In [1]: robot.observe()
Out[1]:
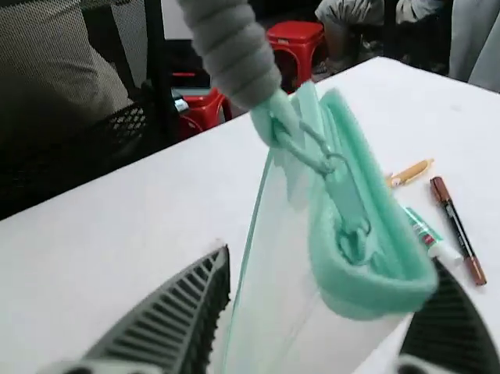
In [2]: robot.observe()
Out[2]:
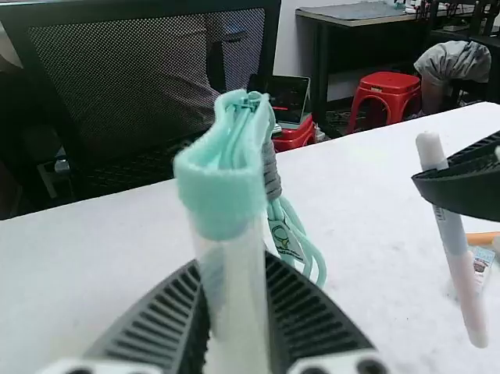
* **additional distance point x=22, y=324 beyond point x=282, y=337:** 23.3cm
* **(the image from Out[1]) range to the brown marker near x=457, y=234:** 31.9cm
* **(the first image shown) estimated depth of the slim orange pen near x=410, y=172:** 37.8cm
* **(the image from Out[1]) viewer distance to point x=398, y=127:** 44.7cm
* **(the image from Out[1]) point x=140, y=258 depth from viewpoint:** 36.0cm
